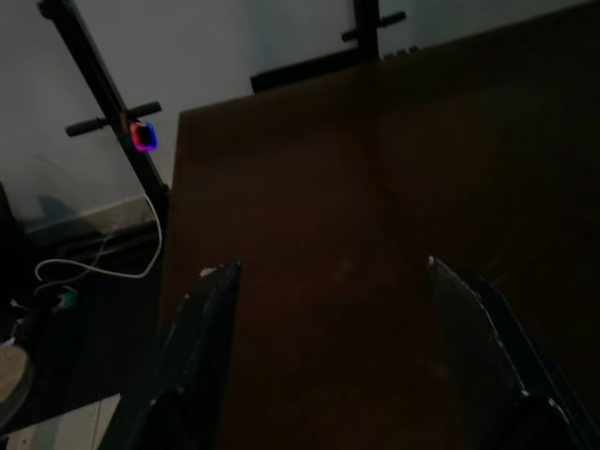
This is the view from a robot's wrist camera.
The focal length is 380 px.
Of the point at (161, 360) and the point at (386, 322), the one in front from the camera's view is the point at (161, 360).
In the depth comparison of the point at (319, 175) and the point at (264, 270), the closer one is the point at (264, 270).
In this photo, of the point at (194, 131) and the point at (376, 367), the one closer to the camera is the point at (376, 367).
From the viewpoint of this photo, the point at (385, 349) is 235mm away.
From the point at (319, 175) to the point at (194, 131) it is 266mm.
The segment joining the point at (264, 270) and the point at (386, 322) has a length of 107mm.
